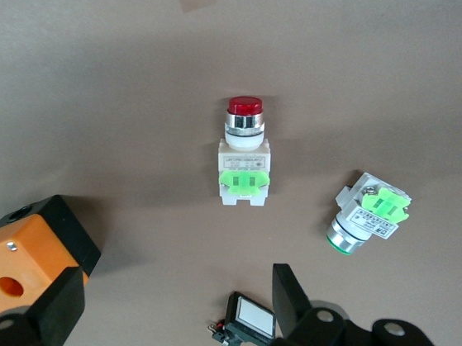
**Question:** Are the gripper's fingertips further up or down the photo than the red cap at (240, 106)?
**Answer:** In the photo, the gripper's fingertips appear further down.

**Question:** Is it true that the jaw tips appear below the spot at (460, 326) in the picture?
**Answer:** No.

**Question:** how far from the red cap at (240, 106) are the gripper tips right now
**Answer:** Looks like 11.3cm.

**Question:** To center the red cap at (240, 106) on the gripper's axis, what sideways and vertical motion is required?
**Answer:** It's 3.8cm to the right and 8.8cm up.

